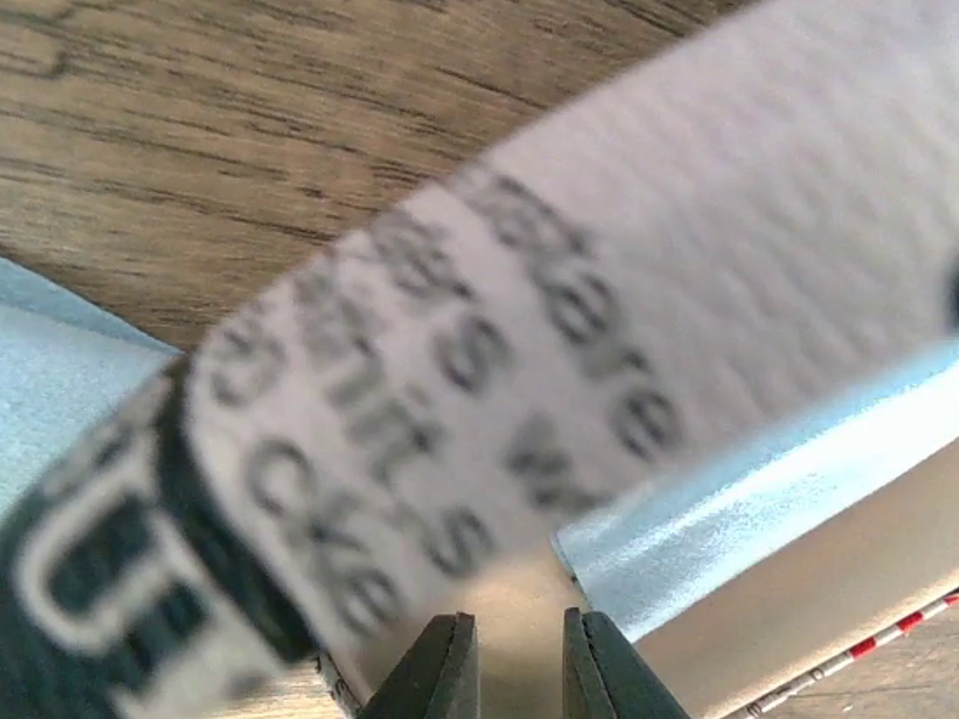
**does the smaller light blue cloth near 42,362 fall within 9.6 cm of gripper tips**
Yes

